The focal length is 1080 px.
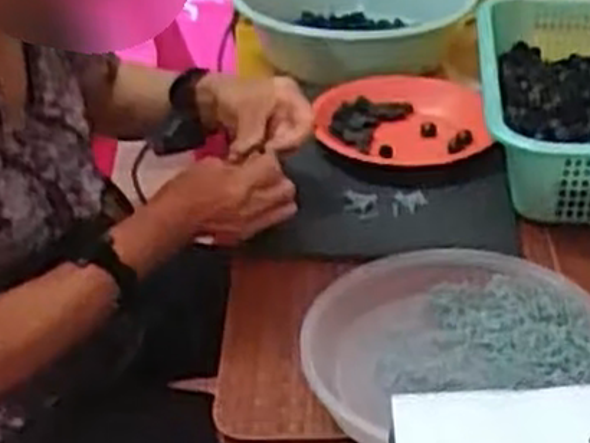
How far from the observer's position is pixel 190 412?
3.449 feet

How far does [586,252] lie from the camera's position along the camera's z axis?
1.022 meters

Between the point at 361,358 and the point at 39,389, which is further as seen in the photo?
the point at 39,389

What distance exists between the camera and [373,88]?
1.275 meters

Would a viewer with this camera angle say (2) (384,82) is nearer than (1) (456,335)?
No

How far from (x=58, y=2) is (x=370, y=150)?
0.480 m

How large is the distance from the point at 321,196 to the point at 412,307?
0.202 meters

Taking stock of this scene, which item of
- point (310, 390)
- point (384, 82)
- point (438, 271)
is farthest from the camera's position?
point (384, 82)

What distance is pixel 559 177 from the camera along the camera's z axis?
3.281 feet

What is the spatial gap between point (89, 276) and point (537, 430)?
0.555 metres

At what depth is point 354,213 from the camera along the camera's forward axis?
1.069 meters

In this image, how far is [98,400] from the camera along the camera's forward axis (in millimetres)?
1044

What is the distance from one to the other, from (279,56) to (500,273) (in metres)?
0.578

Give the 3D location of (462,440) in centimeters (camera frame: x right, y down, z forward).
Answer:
(7.2, 9.5, 45.7)

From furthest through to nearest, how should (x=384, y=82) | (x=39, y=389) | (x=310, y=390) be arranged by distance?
(x=384, y=82) > (x=39, y=389) > (x=310, y=390)

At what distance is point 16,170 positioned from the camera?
3.123 ft

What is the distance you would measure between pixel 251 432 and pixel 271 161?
0.933 feet

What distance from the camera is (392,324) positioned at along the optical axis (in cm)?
89.7

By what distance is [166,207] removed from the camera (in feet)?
3.194

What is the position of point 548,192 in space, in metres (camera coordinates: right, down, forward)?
(0.245, -0.029, 1.022)

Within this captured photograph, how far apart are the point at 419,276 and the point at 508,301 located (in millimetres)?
81

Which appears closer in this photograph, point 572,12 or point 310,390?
point 310,390

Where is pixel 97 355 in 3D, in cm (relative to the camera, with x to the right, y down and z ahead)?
(-18.5, 12.8, 104.6)
